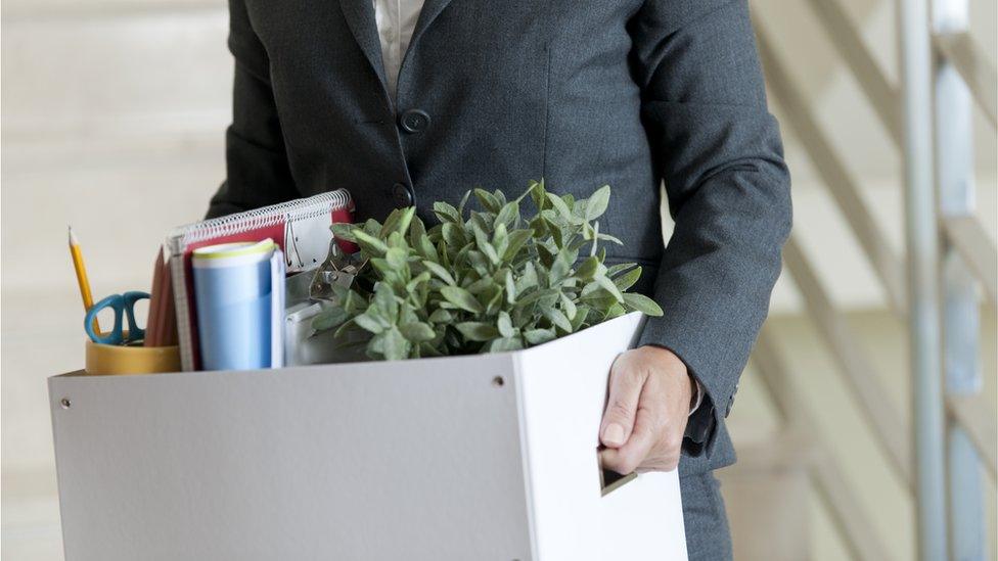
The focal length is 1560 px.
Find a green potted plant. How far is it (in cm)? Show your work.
Pixel: (482, 276)
Edges: (316, 319), (638, 267)
Apparent size = √((638 − 316)² + (319 − 267)²) = 326 px
Actual size ≈ 24.2 cm
Distance = focal length × actual size ÷ apparent size = 1560 × 24.2 ÷ 326 = 115.8 cm
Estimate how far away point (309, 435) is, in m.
1.104
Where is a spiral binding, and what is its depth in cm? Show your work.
Pixel: (259, 218)
Edges: (169, 238), (349, 197)
Apparent size = √((349 − 169)² + (238 − 197)²) = 185 px
Actual size ≈ 14.3 cm
Distance = focal length × actual size ÷ apparent size = 1560 × 14.3 ÷ 185 = 120.6 cm
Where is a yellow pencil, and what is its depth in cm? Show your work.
Pixel: (82, 275)
Edges: (70, 227), (96, 332)
Apparent size = √((96 − 70)² + (332 − 227)²) = 108 px
Actual size ≈ 8.3 cm
Distance = focal length × actual size ÷ apparent size = 1560 × 8.3 ÷ 108 = 119.9 cm
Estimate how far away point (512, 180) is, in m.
1.397
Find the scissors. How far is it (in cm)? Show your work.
Pixel: (120, 311)
Edges: (91, 339), (148, 293)
Apparent size = √((148 − 91)² + (339 − 293)²) = 73 px
Actual size ≈ 5.6 cm
Distance = focal length × actual size ÷ apparent size = 1560 × 5.6 ÷ 73 = 119.7 cm
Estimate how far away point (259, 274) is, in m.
1.122
